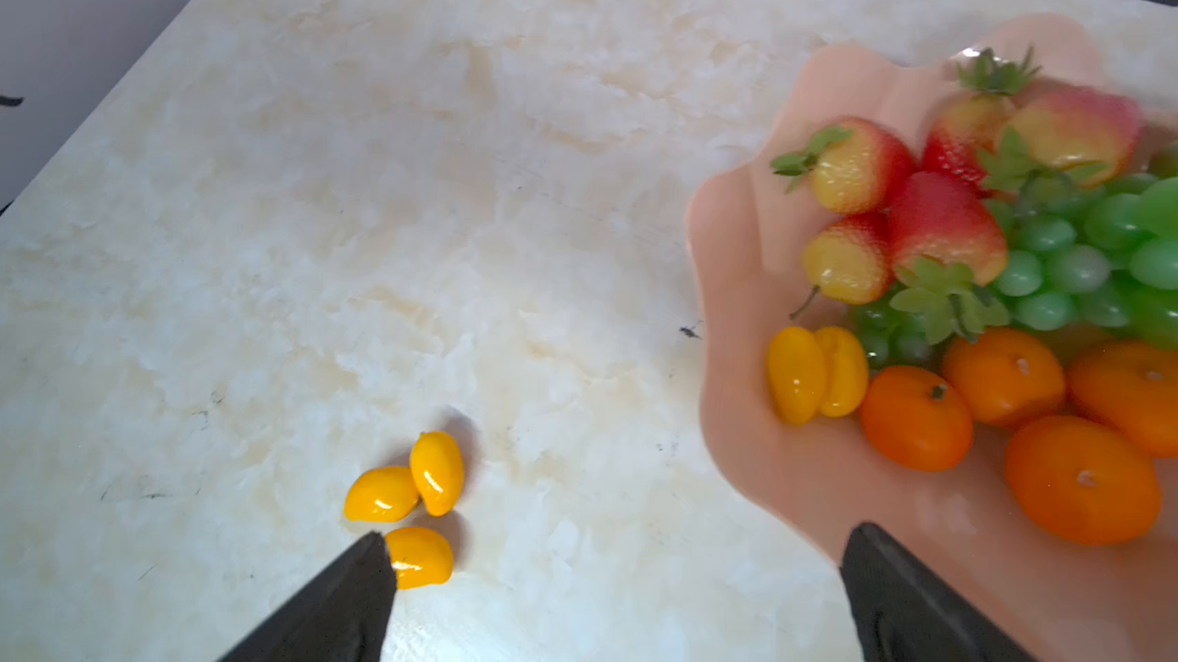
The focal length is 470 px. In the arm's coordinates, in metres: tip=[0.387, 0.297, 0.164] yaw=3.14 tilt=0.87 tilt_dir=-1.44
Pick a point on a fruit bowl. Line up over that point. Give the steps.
Fruit bowl: pixel (1088, 608)
Going straight down, the gripper lands at: (672, 526)
Gap right in the picture ≈ 0.148 m
Gap up in the picture ≈ -0.022 m
Picture right, in the arm's axes = (cos(yaw), sin(yaw)) = (cos(3.14), sin(3.14)) = (-1.000, 0.002)
Picture up, in the arm's axes = (-sin(yaw), cos(yaw)) = (-0.002, -1.000)
Move = gap right × picture right + gap up × picture up = 0.148 × (-1.000, 0.002) + (-0.022) × (-0.002, -1.000) = (-0.148, 0.022) m
Target = tip + move = (0.387, 0.297) + (-0.148, 0.022) = (0.239, 0.319) m
Distance to move = √((-0.148)² + 0.022²) = 0.150 m
Lined up to begin with (within 0.02 m)? 0.150 ≥ 0.02, so no
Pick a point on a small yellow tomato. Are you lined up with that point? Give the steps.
Small yellow tomato: pixel (380, 499)
Going straight down, the gripper lands at: (672, 526)
Gap right in the picture ≈ -0.147 m
Gap up in the picture ≈ 0.011 m
Picture right, in the arm's axes = (cos(yaw), sin(yaw)) = (cos(3.14), sin(3.14)) = (-1.000, 0.002)
Picture up, in the arm's axes = (-sin(yaw), cos(yaw)) = (-0.002, -1.000)
Move = gap right × picture right + gap up × picture up = -0.147 × (-1.000, 0.002) + 0.011 × (-0.002, -1.000) = (0.147, -0.011) m
Target = tip + move = (0.387, 0.297) + (0.147, -0.011) = (0.534, 0.286) m
Distance to move = √(0.147² + (-0.011)²) = 0.147 m
Lined up (within 0.02 m)? 0.147 ≥ 0.02, so no
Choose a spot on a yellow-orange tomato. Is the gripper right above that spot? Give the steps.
Yellow-orange tomato: pixel (436, 455)
Going straight down, the gripper lands at: (672, 526)
Gap right in the picture ≈ -0.119 m
Gap up in the picture ≈ 0.030 m
Picture right, in the arm's axes = (cos(yaw), sin(yaw)) = (cos(3.14), sin(3.14)) = (-1.000, 0.002)
Picture up, in the arm's axes = (-sin(yaw), cos(yaw)) = (-0.002, -1.000)
Move = gap right × picture right + gap up × picture up = -0.119 × (-1.000, 0.002) + 0.030 × (-0.002, -1.000) = (0.119, -0.030) m
Target = tip + move = (0.387, 0.297) + (0.119, -0.030) = (0.506, 0.267) m
Distance to move = √(0.119² + (-0.030)²) = 0.123 m
Lined up (within 0.02 m)? 0.123 ≥ 0.02, so no
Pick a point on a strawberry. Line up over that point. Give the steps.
Strawberry: pixel (856, 161)
Going straight down, the gripper lands at: (672, 526)
Gap right in the picture ≈ 0.094 m
Gap up in the picture ≈ 0.145 m
Picture right, in the arm's axes = (cos(yaw), sin(yaw)) = (cos(3.14), sin(3.14)) = (-1.000, 0.002)
Picture up, in the arm's axes = (-sin(yaw), cos(yaw)) = (-0.002, -1.000)
Move = gap right × picture right + gap up × picture up = 0.094 × (-1.000, 0.002) + 0.145 × (-0.002, -1.000) = (-0.094, -0.145) m
Target = tip + move = (0.387, 0.297) + (-0.094, -0.145) = (0.293, 0.152) m
Distance to move = √((-0.094)² + (-0.145)²) = 0.173 m
Lined up to begin with (within 0.02 m)? 0.173 ≥ 0.02, so no
